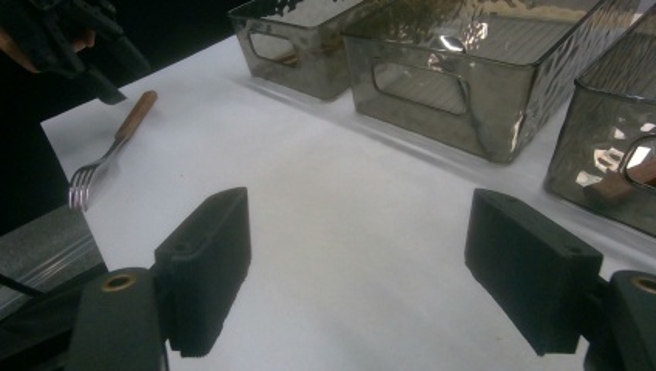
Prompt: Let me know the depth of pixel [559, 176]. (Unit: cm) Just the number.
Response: 20.5

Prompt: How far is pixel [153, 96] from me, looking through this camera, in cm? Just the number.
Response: 42.3

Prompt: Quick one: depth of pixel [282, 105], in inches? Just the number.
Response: 14.2

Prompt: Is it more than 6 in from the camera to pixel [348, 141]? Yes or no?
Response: Yes.

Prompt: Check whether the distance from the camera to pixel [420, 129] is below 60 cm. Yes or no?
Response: Yes.

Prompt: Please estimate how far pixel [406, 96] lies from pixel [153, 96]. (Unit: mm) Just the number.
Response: 320

